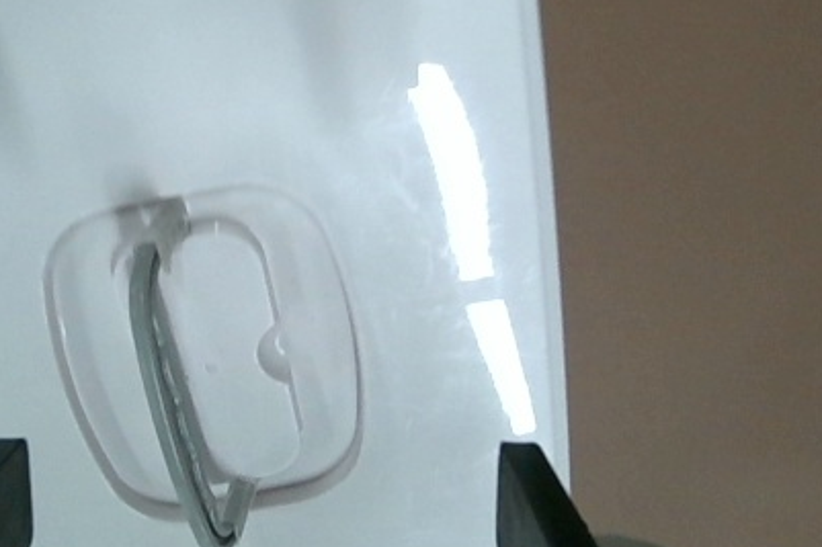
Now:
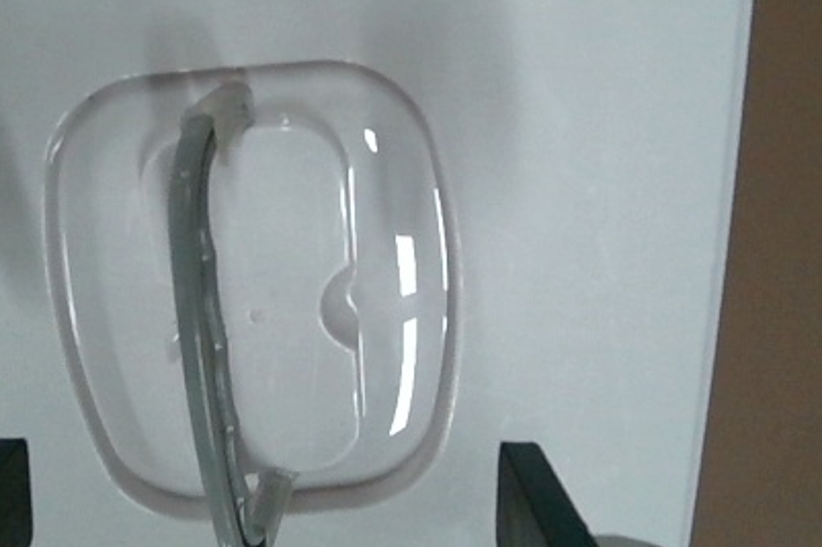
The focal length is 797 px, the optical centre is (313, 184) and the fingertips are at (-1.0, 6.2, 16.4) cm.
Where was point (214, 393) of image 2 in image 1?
[177, 431]
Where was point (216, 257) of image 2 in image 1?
[172, 331]
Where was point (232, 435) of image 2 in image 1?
[197, 458]
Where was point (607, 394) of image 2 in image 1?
[481, 396]
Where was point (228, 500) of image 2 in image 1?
[198, 506]
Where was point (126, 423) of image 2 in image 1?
[123, 452]
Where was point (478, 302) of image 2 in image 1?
[373, 341]
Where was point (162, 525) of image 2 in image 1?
[157, 527]
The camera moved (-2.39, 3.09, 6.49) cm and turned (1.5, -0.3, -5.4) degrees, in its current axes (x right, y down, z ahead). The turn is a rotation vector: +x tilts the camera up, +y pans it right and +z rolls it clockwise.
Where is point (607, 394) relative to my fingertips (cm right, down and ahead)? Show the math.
In image 1: (481, 396)
Lens distortion: small
With the camera's turn undone = (481, 396) rotated by (-1.5, 0.3, 5.4) degrees = (465, 434)
Shift in x = 465 − 607 = -142 px
Pixels from centre = 465 − 313 = 152 px
Depth = (focal length × move right − pixels from centre × move ahead) ÷ shift = (797 × (-2.39) − 152 × 6.49) ÷ (-142) = (-1904.83 − 986.48) ÷ (-142) = -2891.31 ÷ (-142) = 20.4 cm
Right of the camera = (x − centre x) × depth ÷ focal length = (607 − 313) × 20.4 ÷ 797 = 7.5 cm
Down from the camera = (y − centre y) × depth ÷ focal length = (394 − 184) × 20.4 ÷ 797 = 5.4 cm
Offset = (right, down, depth) − fingertips = (7.5, 5.4, 20.4) − (-1.0, 6.2, 16.4) = (8.5, -0.8, 4.0) cm
Between the fingers? no
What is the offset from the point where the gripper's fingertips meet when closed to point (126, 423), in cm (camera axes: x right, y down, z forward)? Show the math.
In image 1: (123, 452)
Lens distortion: small
With the camera's turn undone = (123, 452) rotated by (-1.5, 0.3, 5.4) degrees = (100, 456)
Shift in y = 456 − 423 = 33 px
Pixels from centre = 456 − 184 = 272 px
Depth = (focal length × move down − pixels from centre × move ahead) ÷ shift = (797 × 3.09 − 272 × 6.49) ÷ 33 = (2462.73 − 1765.28) ÷ 33 = 697.45 ÷ 33 = 21.1 cm
Right of the camera = (x − centre x) × depth ÷ focal length = (126 − 313) × 21.1 ÷ 797 = -5.0 cm
Down from the camera = (y − centre y) × depth ÷ focal length = (423 − 184) × 21.1 ÷ 797 = 6.3 cm
Offset = (right, down, depth) − fingertips = (-5.0, 6.3, 21.1) − (-1.0, 6.2, 16.4) = (-4.0, 0.1, 4.7) cm
Between the fingers? no
